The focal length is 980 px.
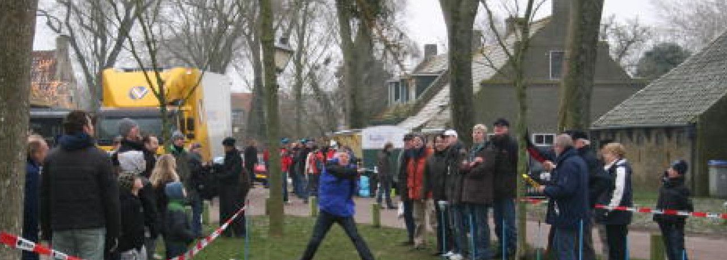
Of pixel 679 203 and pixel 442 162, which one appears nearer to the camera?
pixel 679 203

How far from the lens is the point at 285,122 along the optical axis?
70.7 meters

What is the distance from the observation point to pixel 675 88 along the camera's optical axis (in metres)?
35.8

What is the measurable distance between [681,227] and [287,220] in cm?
1099

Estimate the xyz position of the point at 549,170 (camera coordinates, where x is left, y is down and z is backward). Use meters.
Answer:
(-2.01, 0.43, -10.65)

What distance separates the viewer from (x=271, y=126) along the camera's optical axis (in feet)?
54.5

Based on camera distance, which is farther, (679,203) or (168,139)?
(168,139)

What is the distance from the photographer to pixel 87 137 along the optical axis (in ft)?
26.6

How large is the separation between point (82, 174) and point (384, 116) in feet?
153

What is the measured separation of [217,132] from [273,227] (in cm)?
1229

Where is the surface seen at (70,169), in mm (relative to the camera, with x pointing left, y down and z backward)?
(2405, 321, -8018)

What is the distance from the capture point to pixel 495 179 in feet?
42.6

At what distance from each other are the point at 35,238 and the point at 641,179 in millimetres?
30088

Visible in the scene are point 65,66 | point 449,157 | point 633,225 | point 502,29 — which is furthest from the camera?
point 65,66

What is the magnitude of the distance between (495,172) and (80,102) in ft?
225

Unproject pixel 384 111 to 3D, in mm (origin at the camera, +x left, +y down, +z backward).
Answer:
(-1231, -1098, -58158)

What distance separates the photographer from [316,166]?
27.1 meters

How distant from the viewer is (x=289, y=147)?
110 feet

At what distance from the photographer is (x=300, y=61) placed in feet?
160

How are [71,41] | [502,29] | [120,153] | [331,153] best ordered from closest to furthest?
1. [120,153]
2. [331,153]
3. [71,41]
4. [502,29]

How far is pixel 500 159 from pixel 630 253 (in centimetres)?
314

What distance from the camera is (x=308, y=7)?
45297mm

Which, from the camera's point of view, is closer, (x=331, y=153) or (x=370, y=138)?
(x=331, y=153)
